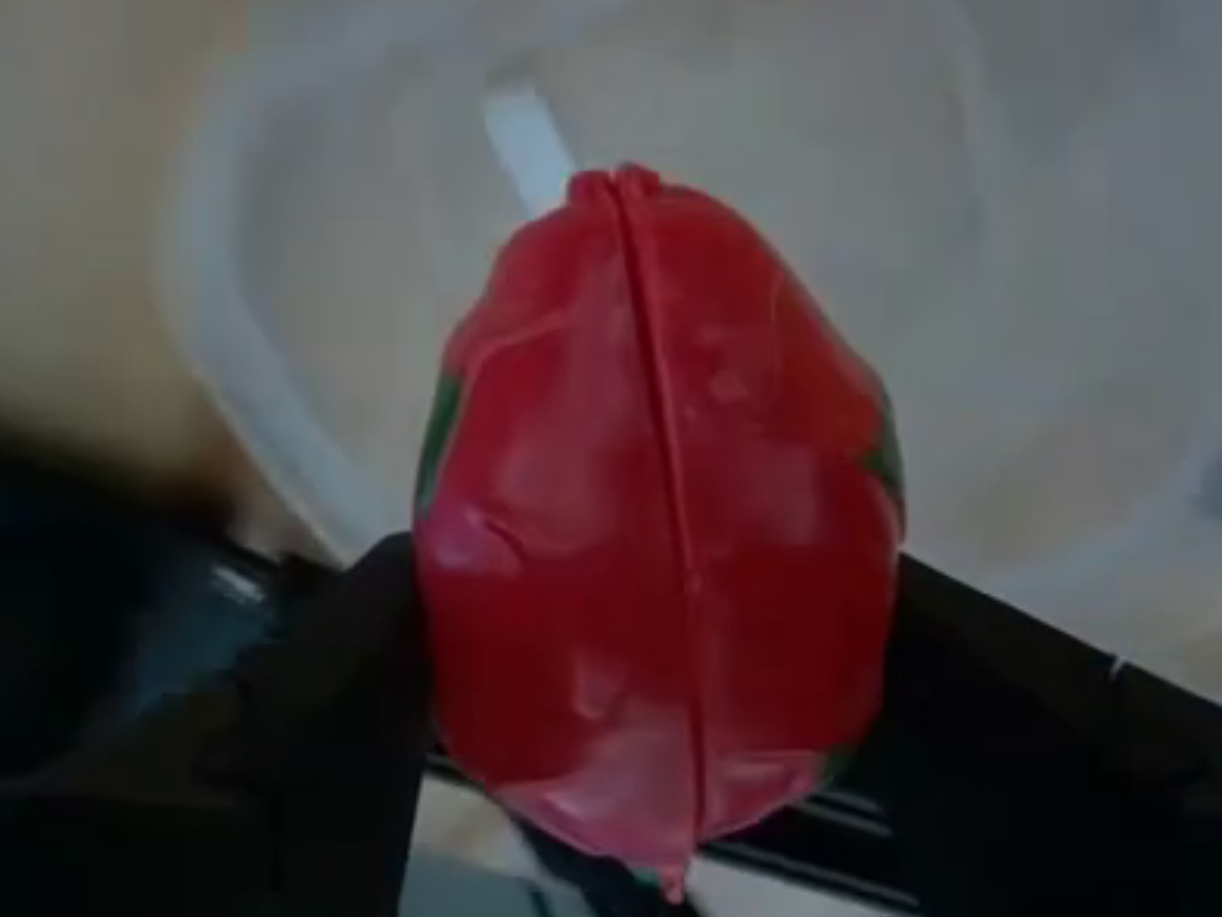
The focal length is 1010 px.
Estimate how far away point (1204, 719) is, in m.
0.07
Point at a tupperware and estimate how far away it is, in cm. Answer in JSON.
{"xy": [1186, 191], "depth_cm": 18.4}
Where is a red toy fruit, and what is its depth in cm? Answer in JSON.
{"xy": [651, 564], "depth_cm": 7.6}
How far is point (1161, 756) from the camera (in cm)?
6.1
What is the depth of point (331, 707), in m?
0.07
